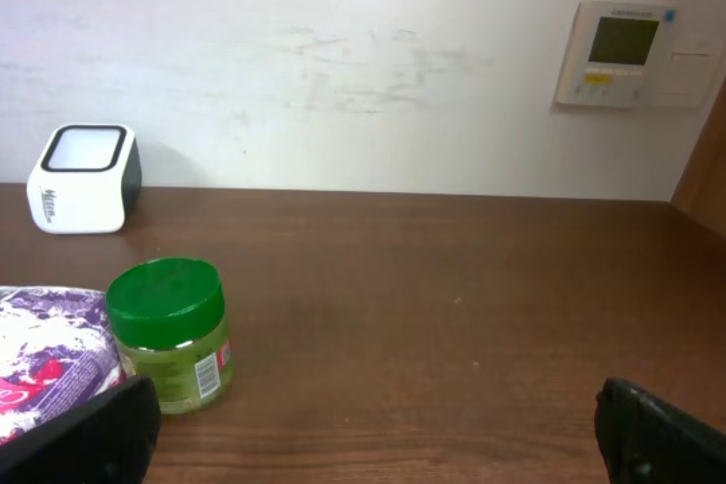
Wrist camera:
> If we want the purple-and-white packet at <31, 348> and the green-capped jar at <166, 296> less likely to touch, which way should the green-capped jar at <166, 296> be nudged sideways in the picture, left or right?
right
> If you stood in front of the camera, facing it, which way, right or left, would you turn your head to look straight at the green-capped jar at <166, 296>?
right
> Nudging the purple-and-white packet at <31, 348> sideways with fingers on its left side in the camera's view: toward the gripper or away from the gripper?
toward the gripper
